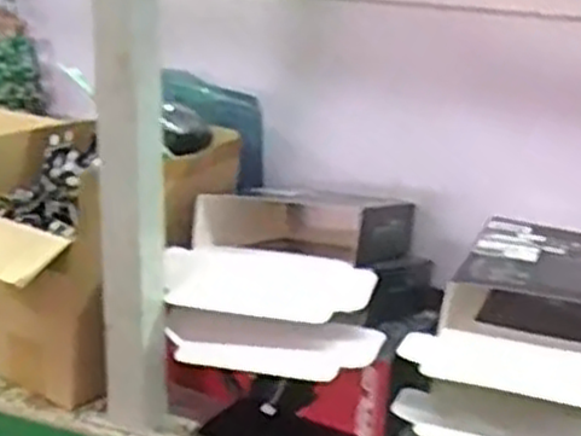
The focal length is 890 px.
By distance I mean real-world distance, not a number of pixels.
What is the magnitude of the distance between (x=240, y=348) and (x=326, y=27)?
37.5 cm

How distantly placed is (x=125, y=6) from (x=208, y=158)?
0.237 meters

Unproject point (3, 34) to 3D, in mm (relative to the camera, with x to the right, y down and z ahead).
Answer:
(-348, -223, 1102)

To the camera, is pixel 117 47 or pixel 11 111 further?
pixel 11 111

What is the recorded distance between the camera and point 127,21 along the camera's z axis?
0.720 meters

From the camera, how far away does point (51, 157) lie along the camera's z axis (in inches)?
36.29

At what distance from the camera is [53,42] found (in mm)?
1108

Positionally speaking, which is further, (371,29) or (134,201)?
(371,29)

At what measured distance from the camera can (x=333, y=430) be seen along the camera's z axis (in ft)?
2.672

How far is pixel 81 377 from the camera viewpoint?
869 mm

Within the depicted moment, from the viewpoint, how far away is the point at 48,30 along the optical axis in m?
1.100

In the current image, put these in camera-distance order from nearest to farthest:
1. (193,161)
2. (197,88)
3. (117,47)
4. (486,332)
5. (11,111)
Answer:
(117,47) → (486,332) → (193,161) → (197,88) → (11,111)

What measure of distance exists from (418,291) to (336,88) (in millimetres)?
245

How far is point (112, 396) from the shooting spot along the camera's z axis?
83.3 cm

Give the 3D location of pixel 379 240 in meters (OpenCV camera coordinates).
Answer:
(0.087, 0.022, 0.863)

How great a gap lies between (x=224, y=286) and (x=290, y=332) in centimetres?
8.2

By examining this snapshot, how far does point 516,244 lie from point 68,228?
1.384 ft

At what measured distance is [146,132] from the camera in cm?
74.5

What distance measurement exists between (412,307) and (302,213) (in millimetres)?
156

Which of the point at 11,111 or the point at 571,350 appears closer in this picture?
the point at 571,350

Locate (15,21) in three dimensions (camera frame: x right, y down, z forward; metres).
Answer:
(-0.330, -0.236, 1.090)

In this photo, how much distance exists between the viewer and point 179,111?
963 mm

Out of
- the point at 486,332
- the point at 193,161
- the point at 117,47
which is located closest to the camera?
the point at 117,47
